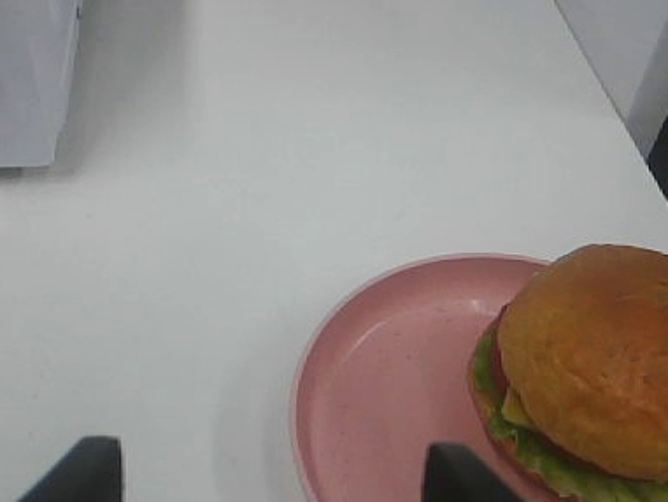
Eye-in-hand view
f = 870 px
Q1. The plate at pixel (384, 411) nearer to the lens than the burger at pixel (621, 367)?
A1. no

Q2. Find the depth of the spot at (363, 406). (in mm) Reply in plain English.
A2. From the lens, the spot at (363, 406) is about 410 millimetres away.

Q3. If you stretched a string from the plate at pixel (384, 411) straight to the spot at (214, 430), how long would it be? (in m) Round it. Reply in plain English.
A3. The estimated distance from the spot at (214, 430) to the plate at pixel (384, 411) is 0.08 metres.

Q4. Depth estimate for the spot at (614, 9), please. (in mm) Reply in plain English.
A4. In this image, the depth of the spot at (614, 9) is roughly 612 millimetres.

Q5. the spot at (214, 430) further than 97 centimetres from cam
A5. no

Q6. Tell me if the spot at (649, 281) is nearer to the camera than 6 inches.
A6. no

